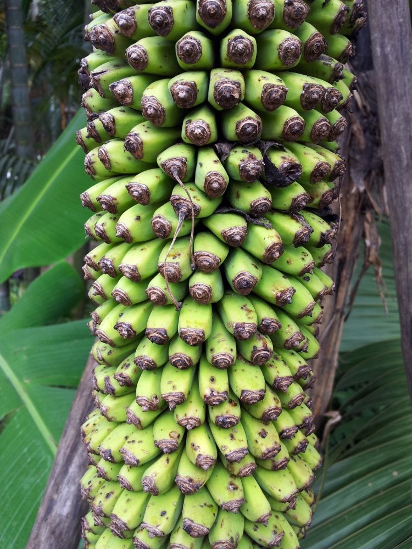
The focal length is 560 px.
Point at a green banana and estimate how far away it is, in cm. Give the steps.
Position in the image: (220, 345)
Endpoints: (221, 297), (223, 369)
Apparent size = sqrt((223 - 221)^2 + (369 - 297)^2) = 72 px
Real size ≈ 6.5 cm
Depth = focal length * real size / apparent size = 560 * 6.5 / 72 = 50.6 cm
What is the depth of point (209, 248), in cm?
50.1
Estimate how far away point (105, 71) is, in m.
0.533
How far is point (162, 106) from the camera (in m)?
0.490
